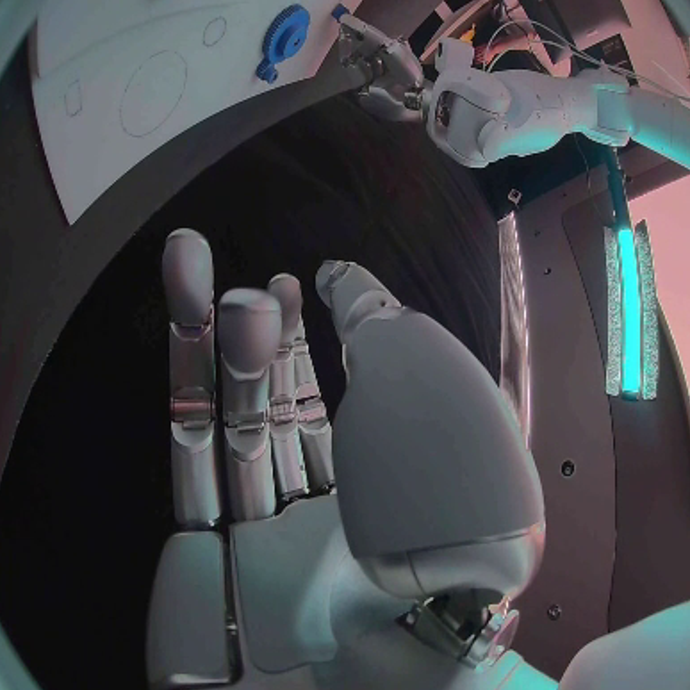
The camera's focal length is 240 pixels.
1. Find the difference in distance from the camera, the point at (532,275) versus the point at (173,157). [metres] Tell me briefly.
Looks like 1.685 m.
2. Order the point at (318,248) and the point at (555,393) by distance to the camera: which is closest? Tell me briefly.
Looks like the point at (318,248).
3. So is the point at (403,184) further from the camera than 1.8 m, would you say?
Nope
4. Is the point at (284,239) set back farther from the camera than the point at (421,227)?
Nope
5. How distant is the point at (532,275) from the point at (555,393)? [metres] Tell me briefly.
About 1.153 m apart.
